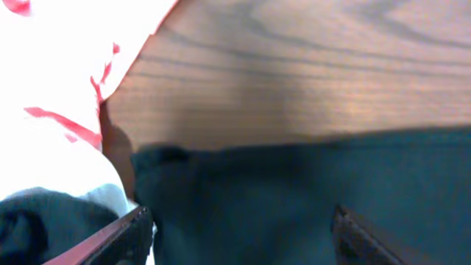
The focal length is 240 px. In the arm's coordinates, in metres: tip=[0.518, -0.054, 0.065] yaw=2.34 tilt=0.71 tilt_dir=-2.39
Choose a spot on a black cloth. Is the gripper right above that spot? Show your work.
Black cloth: at (241, 202)
Where the gripper would land: (233, 208)
Gap right in the picture ≈ 0.006 m
Gap up in the picture ≈ 0.004 m
Picture right, in the arm's axes = (cos(yaw), sin(yaw)) = (cos(2.34), sin(2.34)) = (-0.696, 0.718)
Picture up, in the arm's axes = (-sin(yaw), cos(yaw)) = (-0.718, -0.696)
Move = gap right × picture right + gap up × picture up = 0.006 × (-0.696, 0.718) + 0.004 × (-0.718, -0.696) = (-0.007, 0.002) m
Goal = tip + move = (0.518, -0.054) + (-0.007, 0.002) = (0.511, -0.052) m
Length of the move = √((-0.007)² + 0.002²) = 0.007 m
Lined up (within 0.02 m)? 0.007 < 0.02, so yes
